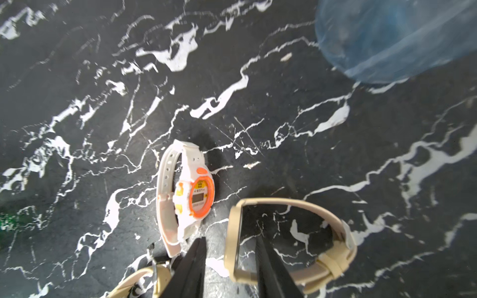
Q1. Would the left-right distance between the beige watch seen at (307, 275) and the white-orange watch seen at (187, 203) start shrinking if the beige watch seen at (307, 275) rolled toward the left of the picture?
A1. yes

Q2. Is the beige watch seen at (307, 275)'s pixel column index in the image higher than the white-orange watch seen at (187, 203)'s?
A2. yes

